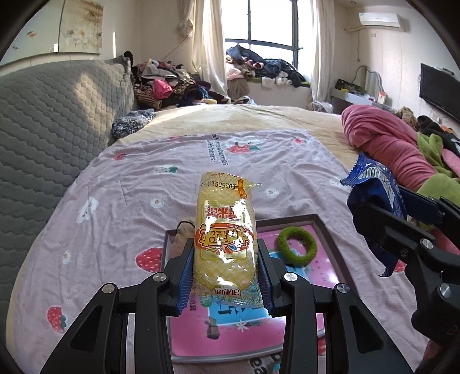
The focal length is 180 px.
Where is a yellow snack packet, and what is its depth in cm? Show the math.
Location: (226, 236)
Endpoints: (195, 237), (256, 240)
Apparent size = sqrt((256 - 195)**2 + (240 - 237)**2) = 61 px
True size ~ 3.8 cm
Distance = focal length * true size / apparent size = 180 * 3.8 / 61 = 11.2 cm
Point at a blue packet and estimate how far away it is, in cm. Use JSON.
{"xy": [373, 182], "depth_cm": 7.1}
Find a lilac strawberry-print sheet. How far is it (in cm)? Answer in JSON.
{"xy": [104, 233], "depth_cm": 32.4}
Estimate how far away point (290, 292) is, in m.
0.070
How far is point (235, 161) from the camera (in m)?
0.541
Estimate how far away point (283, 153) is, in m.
0.580
